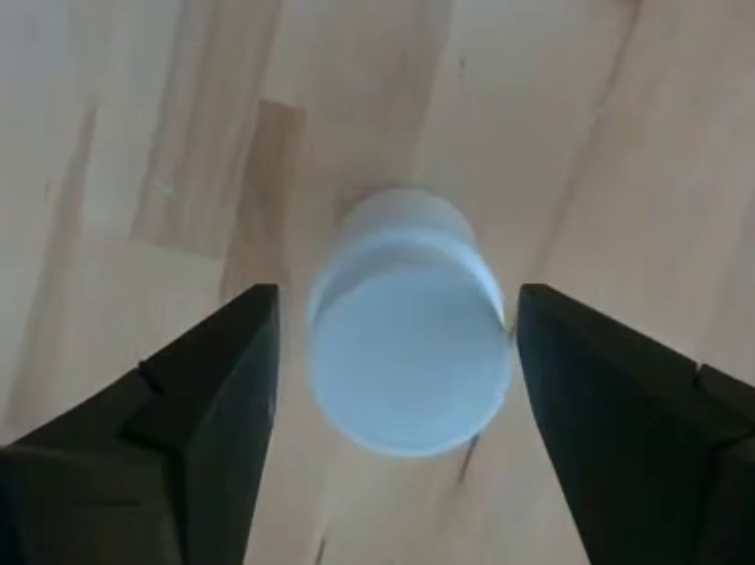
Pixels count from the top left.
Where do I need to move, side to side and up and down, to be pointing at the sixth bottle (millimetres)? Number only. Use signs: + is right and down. (-1, 7)
